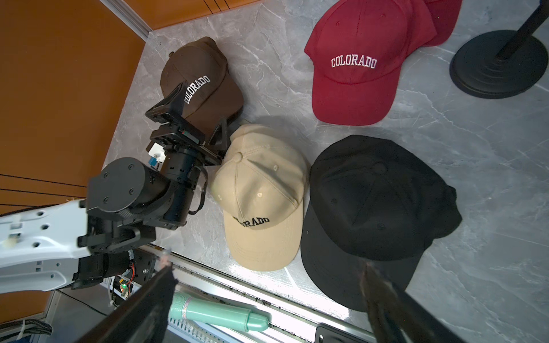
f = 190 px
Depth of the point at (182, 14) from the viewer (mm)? around 712 millimetres
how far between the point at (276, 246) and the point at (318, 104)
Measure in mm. around 294 millimetres
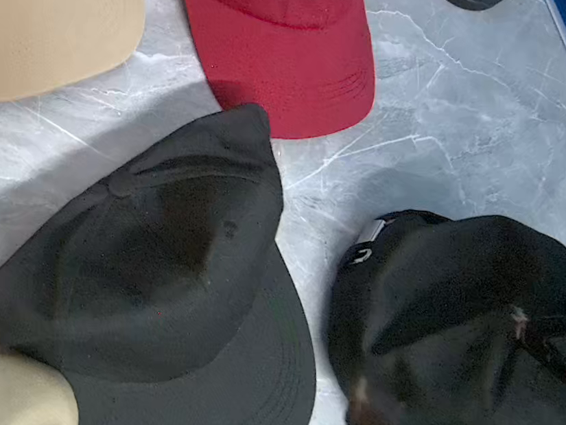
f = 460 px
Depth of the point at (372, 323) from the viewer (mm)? around 349 millimetres
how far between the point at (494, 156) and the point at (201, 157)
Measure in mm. around 311 millimetres
